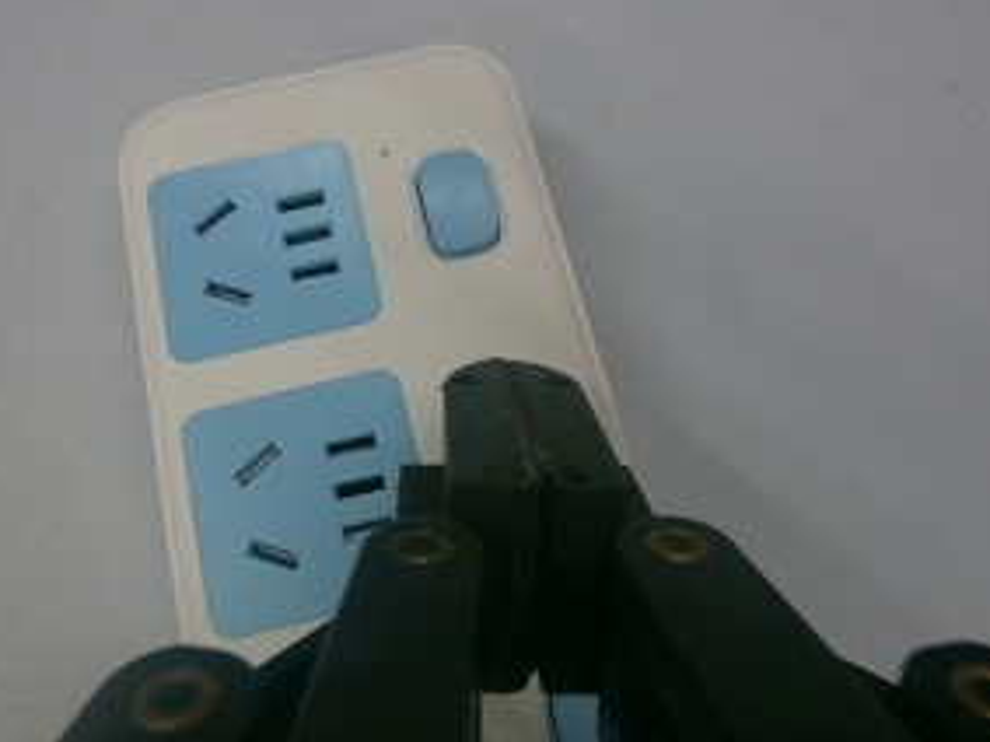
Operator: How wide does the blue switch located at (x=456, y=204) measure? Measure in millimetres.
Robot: 11 millimetres
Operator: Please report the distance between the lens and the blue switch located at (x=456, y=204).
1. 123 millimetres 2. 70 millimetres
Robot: 1.
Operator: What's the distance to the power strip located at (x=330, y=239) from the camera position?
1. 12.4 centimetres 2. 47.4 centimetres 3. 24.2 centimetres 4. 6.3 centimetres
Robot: 1.
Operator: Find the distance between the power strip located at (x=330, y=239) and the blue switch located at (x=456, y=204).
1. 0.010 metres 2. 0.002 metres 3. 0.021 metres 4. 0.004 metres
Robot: 3.
